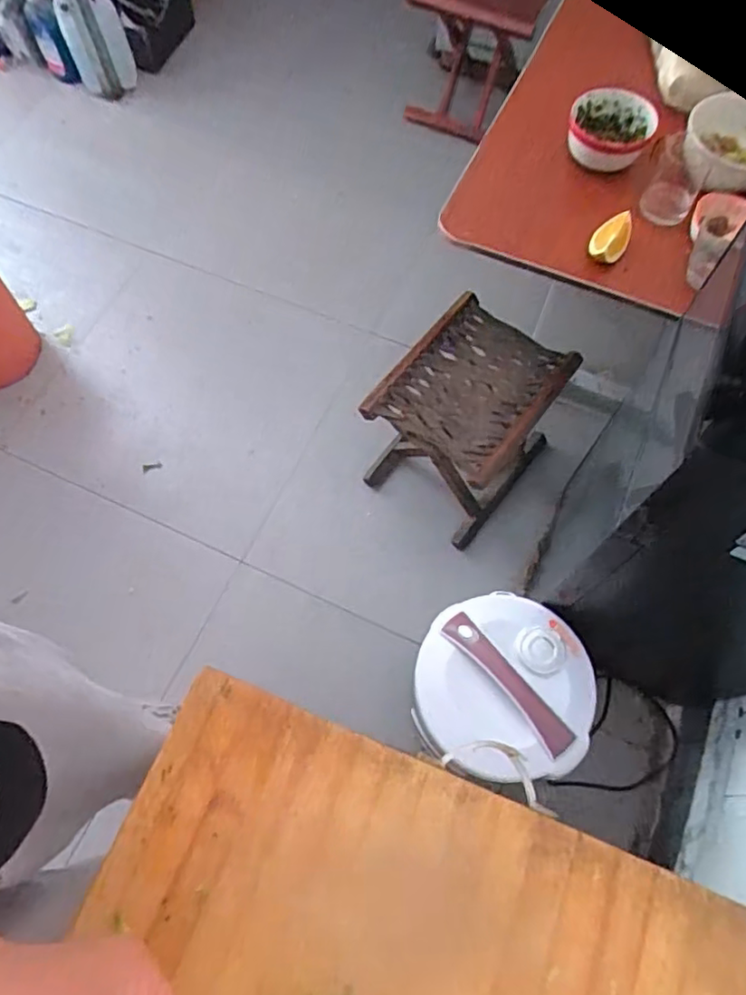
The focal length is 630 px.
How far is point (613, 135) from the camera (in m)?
0.97
